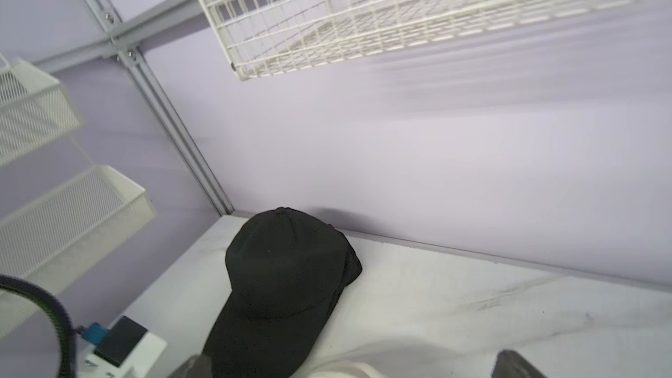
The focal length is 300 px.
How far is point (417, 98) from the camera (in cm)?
36.3
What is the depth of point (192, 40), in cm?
49.5
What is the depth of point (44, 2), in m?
0.485
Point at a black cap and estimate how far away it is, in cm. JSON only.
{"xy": [293, 262], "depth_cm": 38.4}
